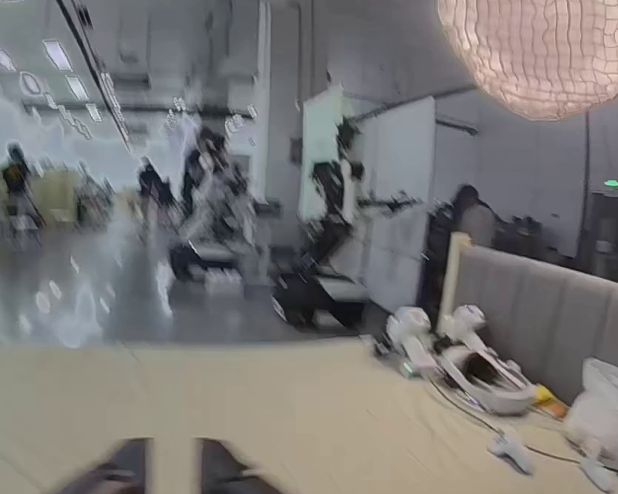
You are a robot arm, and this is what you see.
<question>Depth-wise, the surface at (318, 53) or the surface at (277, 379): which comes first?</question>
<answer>the surface at (277, 379)</answer>
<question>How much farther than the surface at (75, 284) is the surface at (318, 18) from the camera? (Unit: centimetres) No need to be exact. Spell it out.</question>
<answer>two hundred eighty-one centimetres</answer>
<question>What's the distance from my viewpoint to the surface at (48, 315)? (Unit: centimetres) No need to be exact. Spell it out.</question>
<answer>two hundred fifty-eight centimetres</answer>
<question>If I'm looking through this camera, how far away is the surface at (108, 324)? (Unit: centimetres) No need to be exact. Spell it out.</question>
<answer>two hundred sixty-four centimetres</answer>
